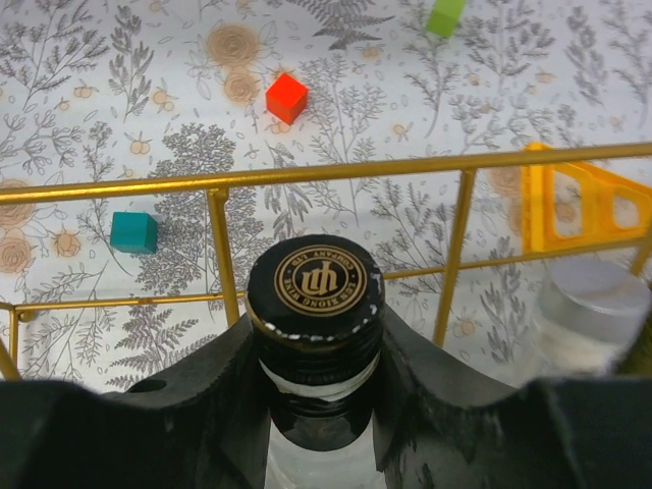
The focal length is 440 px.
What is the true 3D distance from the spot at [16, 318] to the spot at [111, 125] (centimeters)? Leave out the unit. 16.3
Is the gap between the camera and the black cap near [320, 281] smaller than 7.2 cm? no
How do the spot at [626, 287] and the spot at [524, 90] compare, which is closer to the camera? spot at [626, 287]
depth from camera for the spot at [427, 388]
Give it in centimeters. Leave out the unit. 7.0
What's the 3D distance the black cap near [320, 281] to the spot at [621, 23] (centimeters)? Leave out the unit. 49.6
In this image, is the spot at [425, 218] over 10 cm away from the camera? yes
